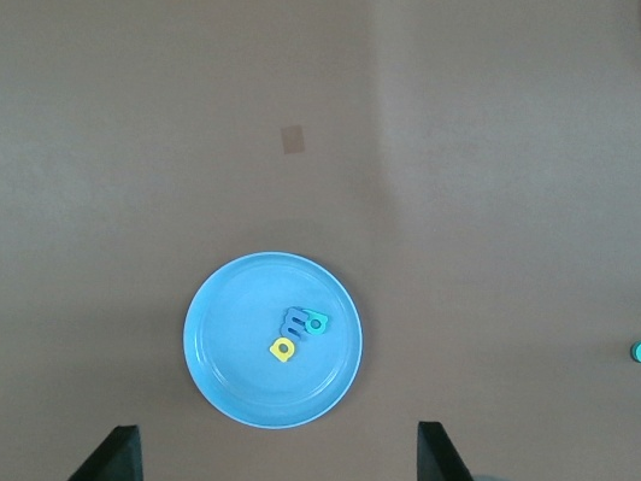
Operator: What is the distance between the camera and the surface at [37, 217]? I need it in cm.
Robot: Maybe 53.1 cm.
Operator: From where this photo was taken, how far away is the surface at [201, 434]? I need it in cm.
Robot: Depth: 53.9 cm.
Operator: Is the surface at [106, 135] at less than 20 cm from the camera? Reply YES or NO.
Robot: NO
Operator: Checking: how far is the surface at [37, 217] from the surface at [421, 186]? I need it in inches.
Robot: ~17.3 in
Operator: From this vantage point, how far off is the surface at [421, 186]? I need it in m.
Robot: The surface at [421, 186] sits about 0.525 m away.
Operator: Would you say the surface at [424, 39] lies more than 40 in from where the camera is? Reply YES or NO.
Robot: NO
